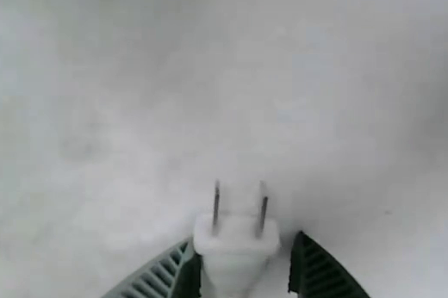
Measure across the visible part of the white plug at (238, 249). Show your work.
Physical size: about 2.3 cm
Opposite edges: (203, 261), (279, 237)
Size in pixels = sqrt((279 - 203)^2 + (261 - 237)^2) = 80 px
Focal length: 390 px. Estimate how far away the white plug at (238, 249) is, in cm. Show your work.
Depth = focal length * physical size / size in pixels = 390 * 2.3 / 80 = 11.2 cm
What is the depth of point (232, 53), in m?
0.09
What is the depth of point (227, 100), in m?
0.10
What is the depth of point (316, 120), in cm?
10.3
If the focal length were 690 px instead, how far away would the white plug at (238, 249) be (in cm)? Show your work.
Depth = focal length * physical size / size in pixels = 690 * 2.3 / 80 = 19.8 cm
